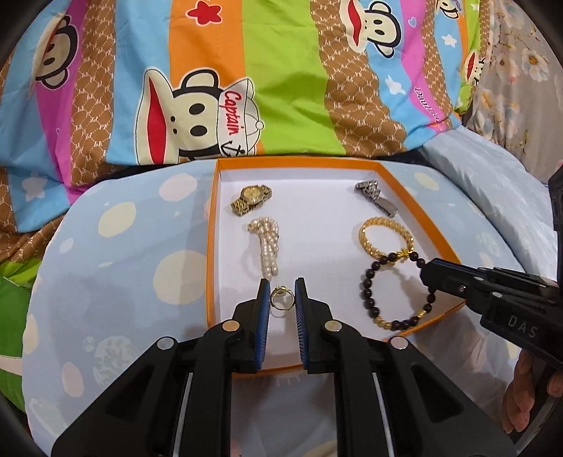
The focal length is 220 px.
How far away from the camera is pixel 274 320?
0.137 meters

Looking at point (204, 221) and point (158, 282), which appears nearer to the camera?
point (158, 282)

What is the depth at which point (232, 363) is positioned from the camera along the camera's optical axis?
2.57 inches

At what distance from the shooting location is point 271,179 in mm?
246

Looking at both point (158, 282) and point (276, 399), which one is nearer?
point (276, 399)

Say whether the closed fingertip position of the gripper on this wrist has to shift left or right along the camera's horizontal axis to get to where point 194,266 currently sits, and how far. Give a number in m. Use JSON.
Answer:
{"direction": "left", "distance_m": 0.069}

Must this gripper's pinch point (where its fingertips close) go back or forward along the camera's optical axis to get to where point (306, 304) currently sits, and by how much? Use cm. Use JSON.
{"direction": "back", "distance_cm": 3.6}

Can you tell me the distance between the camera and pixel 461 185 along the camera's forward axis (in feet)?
0.982

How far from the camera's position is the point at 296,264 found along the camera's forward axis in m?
0.172

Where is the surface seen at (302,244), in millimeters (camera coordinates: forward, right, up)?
(187, 18, -14)

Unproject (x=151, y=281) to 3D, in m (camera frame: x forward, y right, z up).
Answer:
(0.146, -0.103, -0.042)

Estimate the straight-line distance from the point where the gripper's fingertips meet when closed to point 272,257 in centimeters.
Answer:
4.4

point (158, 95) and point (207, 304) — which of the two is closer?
point (207, 304)

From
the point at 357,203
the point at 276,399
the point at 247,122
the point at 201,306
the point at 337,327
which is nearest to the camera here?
the point at 337,327

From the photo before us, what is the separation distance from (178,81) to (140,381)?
0.356m

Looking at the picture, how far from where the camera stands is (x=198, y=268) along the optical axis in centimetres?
16.0

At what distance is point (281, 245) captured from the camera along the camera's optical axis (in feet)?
0.602

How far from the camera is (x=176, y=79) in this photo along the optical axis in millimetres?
242

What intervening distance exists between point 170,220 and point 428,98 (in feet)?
2.244

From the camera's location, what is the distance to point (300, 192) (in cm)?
23.7

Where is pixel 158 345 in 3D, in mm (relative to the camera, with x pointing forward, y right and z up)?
(62, -45, -43)

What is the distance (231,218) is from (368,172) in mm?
185

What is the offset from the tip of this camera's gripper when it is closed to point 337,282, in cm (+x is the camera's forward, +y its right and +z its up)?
(3.2, 4.5, -0.8)

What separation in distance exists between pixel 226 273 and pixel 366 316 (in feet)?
0.364

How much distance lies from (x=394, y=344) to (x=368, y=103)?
1.477 ft

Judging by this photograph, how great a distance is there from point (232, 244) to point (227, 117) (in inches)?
9.32

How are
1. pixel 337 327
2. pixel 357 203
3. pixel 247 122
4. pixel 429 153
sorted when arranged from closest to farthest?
pixel 337 327, pixel 357 203, pixel 247 122, pixel 429 153
